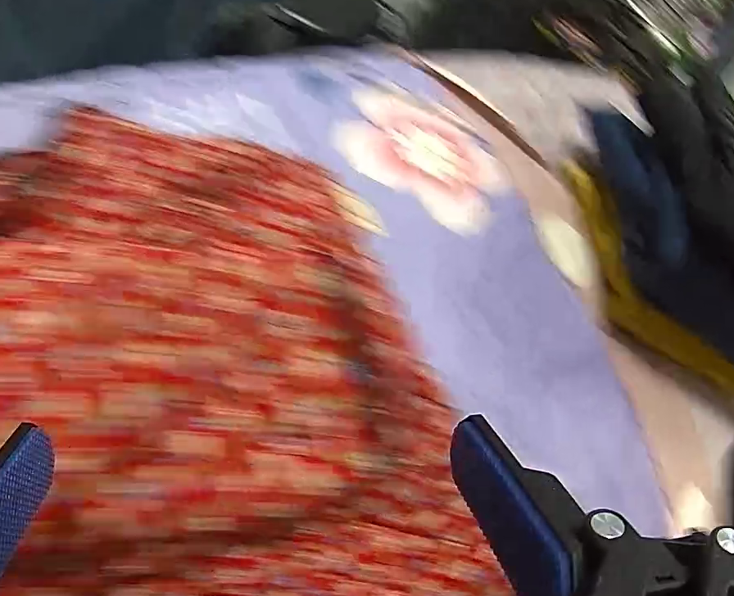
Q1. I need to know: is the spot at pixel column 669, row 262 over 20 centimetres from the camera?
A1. Yes.

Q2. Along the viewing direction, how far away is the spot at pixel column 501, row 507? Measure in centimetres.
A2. 9.3 centimetres.

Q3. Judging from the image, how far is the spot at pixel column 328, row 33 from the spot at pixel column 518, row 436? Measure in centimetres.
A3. 77.7 centimetres.

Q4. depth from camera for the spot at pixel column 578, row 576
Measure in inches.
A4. 2.7 inches.

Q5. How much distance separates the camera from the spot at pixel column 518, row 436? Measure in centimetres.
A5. 32.6 centimetres.

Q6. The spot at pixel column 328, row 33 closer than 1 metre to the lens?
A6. Yes.

